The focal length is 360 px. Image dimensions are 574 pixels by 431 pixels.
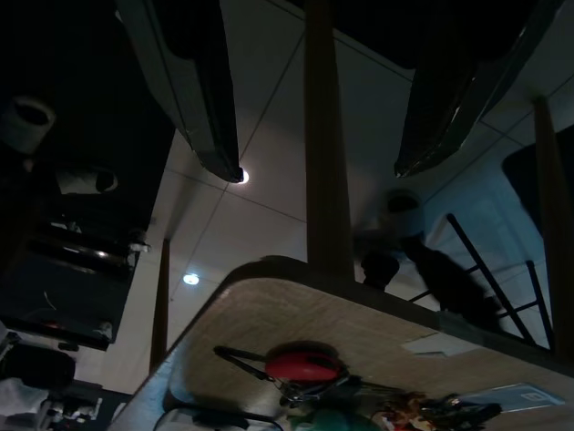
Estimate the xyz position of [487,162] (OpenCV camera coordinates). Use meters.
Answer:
(0.602, -0.158, 1.071)

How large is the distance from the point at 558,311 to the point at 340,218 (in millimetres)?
462

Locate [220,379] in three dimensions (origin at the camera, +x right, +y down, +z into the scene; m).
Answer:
(-0.056, 0.137, 0.297)

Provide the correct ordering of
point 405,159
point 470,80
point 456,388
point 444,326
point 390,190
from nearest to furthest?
point 470,80 → point 405,159 → point 444,326 → point 456,388 → point 390,190

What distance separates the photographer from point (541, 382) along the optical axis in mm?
281

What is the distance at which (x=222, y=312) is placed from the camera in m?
0.209

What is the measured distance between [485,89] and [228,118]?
0.186 feet

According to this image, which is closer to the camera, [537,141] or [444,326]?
[444,326]

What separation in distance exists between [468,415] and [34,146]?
125.7 centimetres

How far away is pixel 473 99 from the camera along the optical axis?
0.233 feet

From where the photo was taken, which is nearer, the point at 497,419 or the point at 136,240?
the point at 497,419

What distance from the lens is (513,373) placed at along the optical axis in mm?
268

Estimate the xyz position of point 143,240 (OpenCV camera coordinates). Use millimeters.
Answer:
(-573, 99, 1442)

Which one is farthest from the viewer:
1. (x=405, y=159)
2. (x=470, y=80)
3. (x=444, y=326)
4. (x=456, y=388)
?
(x=456, y=388)

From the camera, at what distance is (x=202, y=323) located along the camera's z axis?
0.221m

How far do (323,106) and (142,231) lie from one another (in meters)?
1.162

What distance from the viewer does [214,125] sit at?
0.078 meters

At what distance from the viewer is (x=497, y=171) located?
3.594 feet

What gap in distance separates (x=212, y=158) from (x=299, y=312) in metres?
0.140

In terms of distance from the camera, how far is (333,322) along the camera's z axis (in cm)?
21.3

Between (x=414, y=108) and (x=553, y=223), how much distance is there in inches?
29.41

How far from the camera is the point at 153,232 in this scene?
142.0 cm
